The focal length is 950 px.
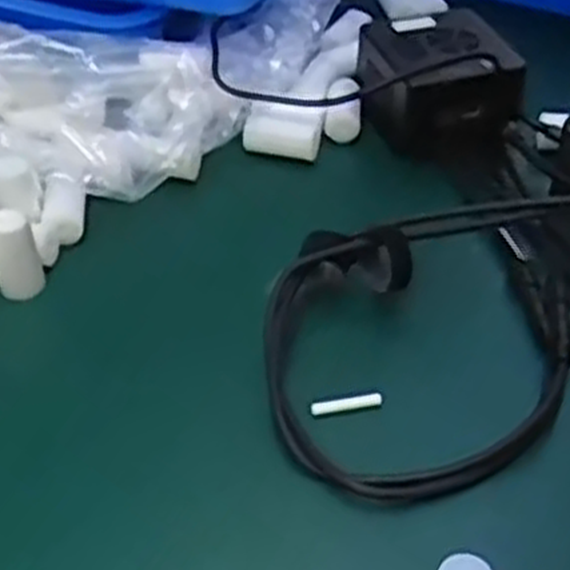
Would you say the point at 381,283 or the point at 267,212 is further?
the point at 267,212

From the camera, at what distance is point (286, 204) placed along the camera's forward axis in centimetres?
56.2

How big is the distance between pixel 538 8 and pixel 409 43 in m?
0.18

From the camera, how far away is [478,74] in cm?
53.6

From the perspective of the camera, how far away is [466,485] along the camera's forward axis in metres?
0.38

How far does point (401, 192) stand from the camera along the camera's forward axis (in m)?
0.56

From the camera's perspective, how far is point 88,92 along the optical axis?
550 mm

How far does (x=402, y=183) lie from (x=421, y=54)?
0.07 m

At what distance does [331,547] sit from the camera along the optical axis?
354mm

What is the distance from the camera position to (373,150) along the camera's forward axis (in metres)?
0.57

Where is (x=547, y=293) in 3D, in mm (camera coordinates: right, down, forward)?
(124, 4, 445)

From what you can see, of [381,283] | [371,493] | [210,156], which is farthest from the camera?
[210,156]

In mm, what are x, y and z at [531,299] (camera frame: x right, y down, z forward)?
(118, 7, 451)

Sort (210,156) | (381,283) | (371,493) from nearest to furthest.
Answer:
1. (371,493)
2. (381,283)
3. (210,156)

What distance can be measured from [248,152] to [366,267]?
0.433 feet

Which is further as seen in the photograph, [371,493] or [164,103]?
[164,103]

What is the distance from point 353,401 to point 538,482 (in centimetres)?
8.6

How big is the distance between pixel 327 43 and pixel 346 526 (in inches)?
14.57

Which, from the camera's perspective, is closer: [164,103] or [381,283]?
[381,283]

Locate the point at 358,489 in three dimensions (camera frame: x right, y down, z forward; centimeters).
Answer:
(2.9, 8.1, 37.2)

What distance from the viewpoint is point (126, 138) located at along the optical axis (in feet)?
1.70

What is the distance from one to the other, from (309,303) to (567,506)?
15.4cm

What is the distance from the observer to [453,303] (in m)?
0.45
